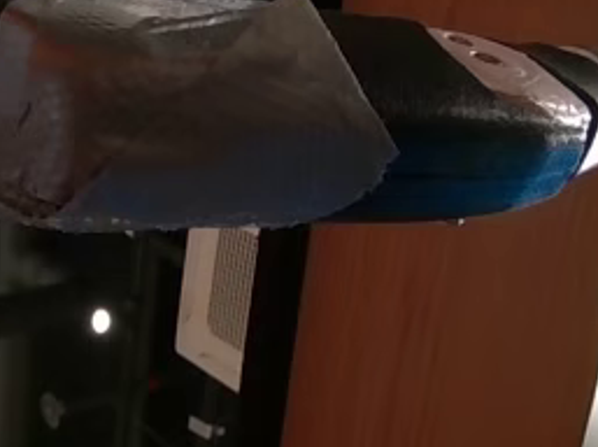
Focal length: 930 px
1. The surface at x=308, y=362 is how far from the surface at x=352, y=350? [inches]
Just about 2.1 inches.
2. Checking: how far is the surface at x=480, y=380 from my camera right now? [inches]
Close to 25.7 inches.
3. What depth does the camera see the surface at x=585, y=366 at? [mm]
Depth: 590 millimeters.
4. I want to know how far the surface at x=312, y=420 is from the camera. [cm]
It's roughly 78.8 centimeters from the lens.
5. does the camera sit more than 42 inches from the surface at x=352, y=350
no
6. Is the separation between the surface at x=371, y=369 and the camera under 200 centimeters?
yes
